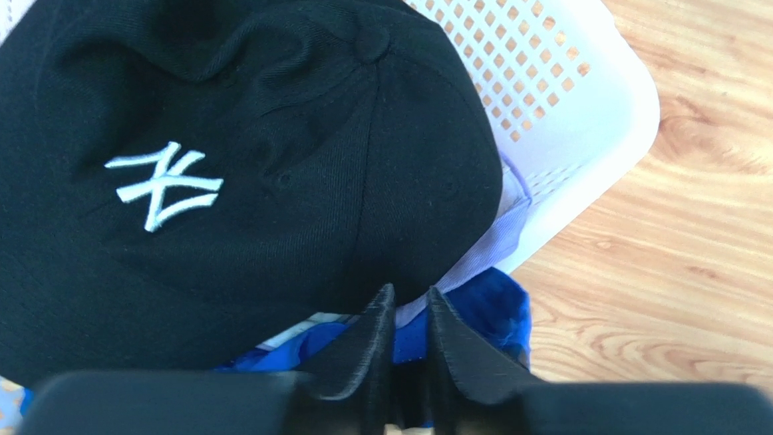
toward the basket at (x=601, y=90), the camera-relative depth direction for the blue hat at (x=480, y=314): farther
As viewed by the camera, the black hat at (x=211, y=169) sits, relative to the gripper fingers, on the left.
In this picture, the blue hat at (x=480, y=314) is positioned, with respect to the black hat at (x=211, y=169), to the right.
With respect to the lavender hat at (x=500, y=235), the black hat at (x=211, y=169) is positioned to the left in the frame.
The move from the lavender hat at (x=500, y=235) to the basket at (x=601, y=90) in camera left/right, up/down and forward/back is 6.4 cm right, 7.8 cm up and 5.3 cm forward.
The answer for where the blue hat at (x=480, y=314) is vertically in the image relative to the black hat at (x=211, y=169) is down.
